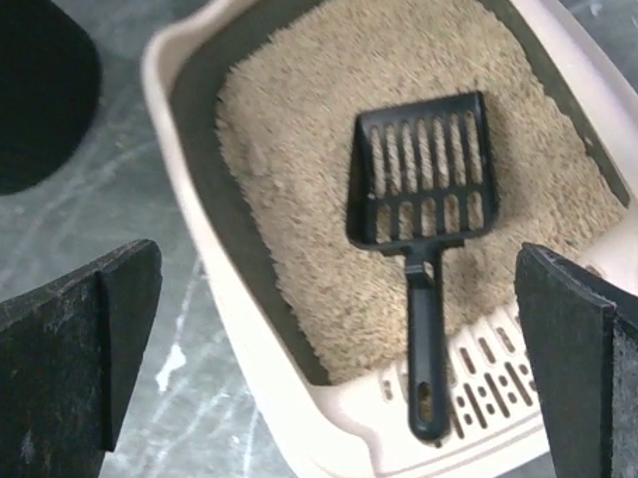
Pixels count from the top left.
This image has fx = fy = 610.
Along where the gripper points, the separation between its tips and the black slotted scoop near (422, 199) is 182 mm.
Seen from the wrist camera, the black slotted scoop near (422, 199) is offset from the fingertips by 47 mm to the right.
